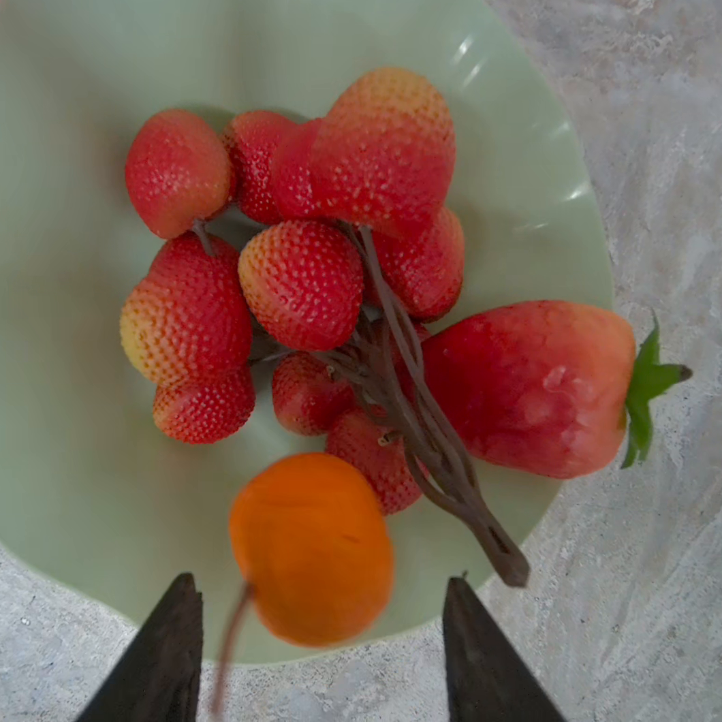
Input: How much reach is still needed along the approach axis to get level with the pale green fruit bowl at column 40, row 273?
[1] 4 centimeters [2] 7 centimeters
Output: [2] 7 centimeters
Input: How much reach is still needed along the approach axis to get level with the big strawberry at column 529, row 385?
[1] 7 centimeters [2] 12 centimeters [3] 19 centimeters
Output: [1] 7 centimeters
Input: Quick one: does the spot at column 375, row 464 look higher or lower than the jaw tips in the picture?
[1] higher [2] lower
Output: [1] higher
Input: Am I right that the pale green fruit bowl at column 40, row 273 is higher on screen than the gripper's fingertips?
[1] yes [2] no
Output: [1] yes
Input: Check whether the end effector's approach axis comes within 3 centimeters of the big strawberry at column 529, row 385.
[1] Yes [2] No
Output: [2] No
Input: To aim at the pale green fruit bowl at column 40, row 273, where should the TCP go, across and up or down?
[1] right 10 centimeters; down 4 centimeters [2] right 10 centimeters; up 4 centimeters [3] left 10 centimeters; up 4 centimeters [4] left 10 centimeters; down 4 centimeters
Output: [3] left 10 centimeters; up 4 centimeters
